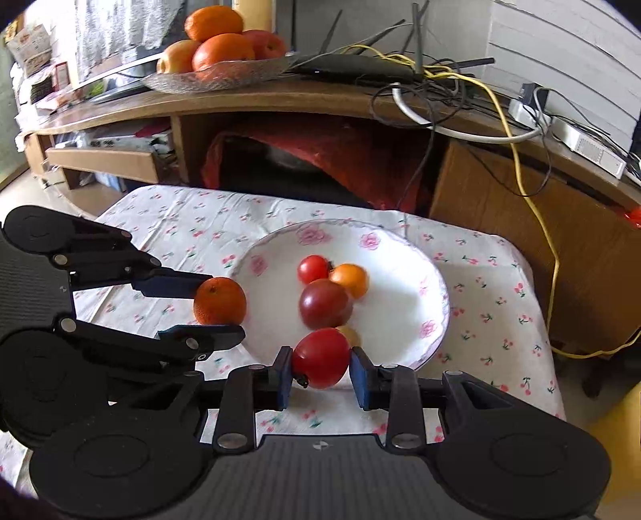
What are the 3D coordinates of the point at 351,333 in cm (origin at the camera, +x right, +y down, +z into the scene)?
(2.0, 3.6, 20.4)

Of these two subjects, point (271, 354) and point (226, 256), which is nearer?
point (271, 354)

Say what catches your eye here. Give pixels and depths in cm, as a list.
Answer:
- curved wooden desk (280, 104): 30.4 cm
- red tomato (320, 357): 13.4 cm
- white flowered plate (401, 304): 24.8 cm

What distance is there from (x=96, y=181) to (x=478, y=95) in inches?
42.39

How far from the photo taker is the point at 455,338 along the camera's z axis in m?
0.233

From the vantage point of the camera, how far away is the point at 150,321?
0.234 meters

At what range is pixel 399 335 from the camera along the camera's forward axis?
0.226 meters

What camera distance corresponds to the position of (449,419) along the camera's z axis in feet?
0.229

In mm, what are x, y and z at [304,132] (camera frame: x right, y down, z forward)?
(-28, -226, 409)

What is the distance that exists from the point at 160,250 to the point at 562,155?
1.551 ft

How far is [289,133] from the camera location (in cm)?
41.2

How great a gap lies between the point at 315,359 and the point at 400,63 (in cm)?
49.3

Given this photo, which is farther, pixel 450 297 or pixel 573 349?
pixel 573 349

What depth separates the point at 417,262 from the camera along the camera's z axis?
26.1 centimetres

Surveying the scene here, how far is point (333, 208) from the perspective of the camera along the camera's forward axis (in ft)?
1.148

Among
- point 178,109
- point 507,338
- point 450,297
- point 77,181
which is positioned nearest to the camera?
point 507,338

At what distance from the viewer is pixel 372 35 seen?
1.529 ft

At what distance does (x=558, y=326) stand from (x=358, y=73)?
0.474m
